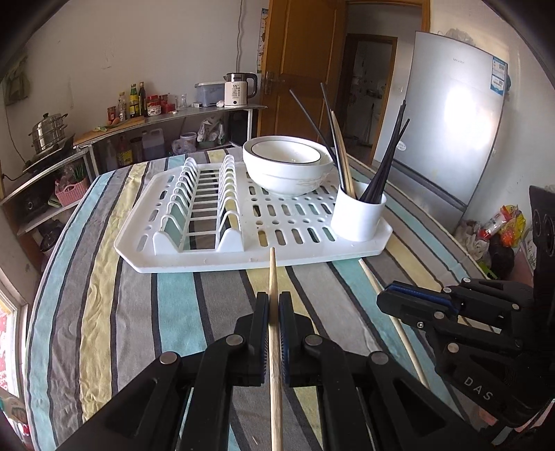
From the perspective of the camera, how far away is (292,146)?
388 millimetres

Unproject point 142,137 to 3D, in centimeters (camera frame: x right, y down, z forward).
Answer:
(-90.7, -61.7, 115.3)

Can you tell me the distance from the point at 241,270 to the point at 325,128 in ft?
6.36

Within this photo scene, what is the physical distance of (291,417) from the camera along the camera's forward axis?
0.12m

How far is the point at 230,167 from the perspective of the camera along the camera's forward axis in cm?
37.1

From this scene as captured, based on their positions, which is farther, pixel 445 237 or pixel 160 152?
pixel 160 152

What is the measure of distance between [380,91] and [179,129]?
11.317ft

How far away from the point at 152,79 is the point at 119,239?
1493 mm

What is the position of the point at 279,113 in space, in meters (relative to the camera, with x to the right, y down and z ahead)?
(0.015, -0.854, 1.462)

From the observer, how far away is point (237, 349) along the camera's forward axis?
0.07 m

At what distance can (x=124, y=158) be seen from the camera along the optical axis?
3.696 feet

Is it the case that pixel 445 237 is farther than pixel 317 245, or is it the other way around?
pixel 445 237

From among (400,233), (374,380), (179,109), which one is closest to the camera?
(374,380)

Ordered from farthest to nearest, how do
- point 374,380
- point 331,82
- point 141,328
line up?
point 331,82 → point 141,328 → point 374,380

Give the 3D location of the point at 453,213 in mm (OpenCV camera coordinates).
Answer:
(821, -77, 750)

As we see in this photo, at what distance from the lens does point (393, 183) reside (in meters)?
1.00

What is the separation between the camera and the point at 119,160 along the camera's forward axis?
110.4cm

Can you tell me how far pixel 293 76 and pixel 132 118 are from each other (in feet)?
3.83

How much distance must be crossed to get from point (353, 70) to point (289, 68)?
2.19 meters

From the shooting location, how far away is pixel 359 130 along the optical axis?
11.237 feet

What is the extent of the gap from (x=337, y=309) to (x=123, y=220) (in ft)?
1.12

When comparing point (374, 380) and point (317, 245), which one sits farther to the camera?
point (317, 245)

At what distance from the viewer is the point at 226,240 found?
23.1cm
